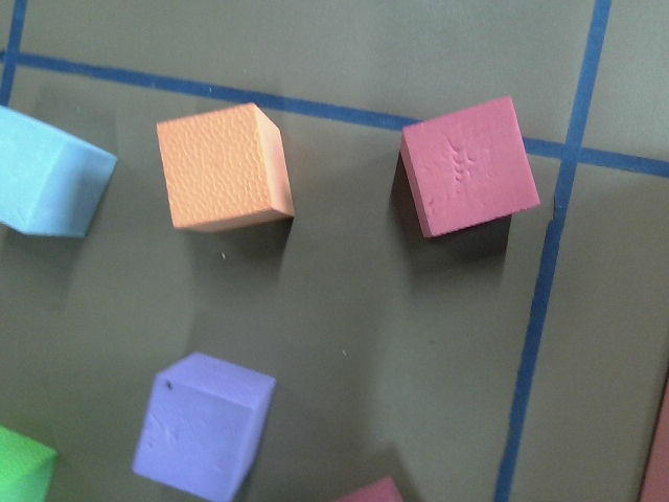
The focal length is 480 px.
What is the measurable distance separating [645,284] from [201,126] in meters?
0.289

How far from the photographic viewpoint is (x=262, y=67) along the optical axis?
33.2cm

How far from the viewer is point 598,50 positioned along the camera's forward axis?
12.11 inches

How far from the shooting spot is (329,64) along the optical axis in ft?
1.071

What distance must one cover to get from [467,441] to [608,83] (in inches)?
9.79

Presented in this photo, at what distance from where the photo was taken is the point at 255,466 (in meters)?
0.334

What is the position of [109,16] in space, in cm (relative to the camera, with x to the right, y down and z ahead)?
(-16.1, -16.6, 34.3)

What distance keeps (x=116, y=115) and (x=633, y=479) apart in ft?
1.392

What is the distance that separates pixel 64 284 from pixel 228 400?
0.164m

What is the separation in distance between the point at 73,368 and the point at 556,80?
38.6 cm

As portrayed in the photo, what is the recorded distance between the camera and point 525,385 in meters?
0.314

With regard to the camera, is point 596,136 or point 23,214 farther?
point 596,136

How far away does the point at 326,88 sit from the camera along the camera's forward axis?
0.327m

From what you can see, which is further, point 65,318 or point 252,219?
point 65,318

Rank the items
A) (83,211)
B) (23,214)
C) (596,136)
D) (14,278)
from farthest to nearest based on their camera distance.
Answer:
(14,278) > (83,211) > (596,136) > (23,214)

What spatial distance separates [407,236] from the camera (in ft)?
1.055

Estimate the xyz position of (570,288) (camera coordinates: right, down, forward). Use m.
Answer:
(0.151, 0.025, 0.310)

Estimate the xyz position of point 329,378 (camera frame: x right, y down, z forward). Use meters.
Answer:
(-0.004, 0.087, 0.328)

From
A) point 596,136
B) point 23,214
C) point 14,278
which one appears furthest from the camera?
point 14,278

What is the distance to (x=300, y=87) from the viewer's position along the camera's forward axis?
1.079 feet

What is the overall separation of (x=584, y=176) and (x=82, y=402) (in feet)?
1.242

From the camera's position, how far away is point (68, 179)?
1.001 ft

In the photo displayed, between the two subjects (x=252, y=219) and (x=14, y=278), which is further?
(x=14, y=278)
